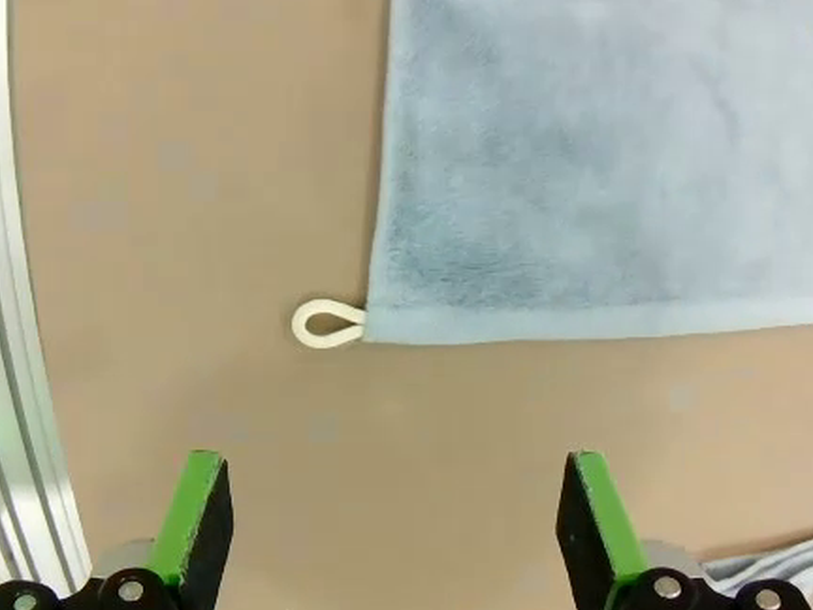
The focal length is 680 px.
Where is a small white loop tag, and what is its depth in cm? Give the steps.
Location: (320, 305)
Edges: (292, 323), (362, 323)
Size in pixels = 362 - 292 = 70 px
Real size ~ 3.1 cm
Distance = focal length * real size / size in pixels = 680 * 3.1 / 70 = 30.1 cm
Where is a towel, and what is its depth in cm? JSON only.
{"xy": [655, 38], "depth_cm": 27.5}
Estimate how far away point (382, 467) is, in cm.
33.1
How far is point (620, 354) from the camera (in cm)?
33.5
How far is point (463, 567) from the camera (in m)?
0.37
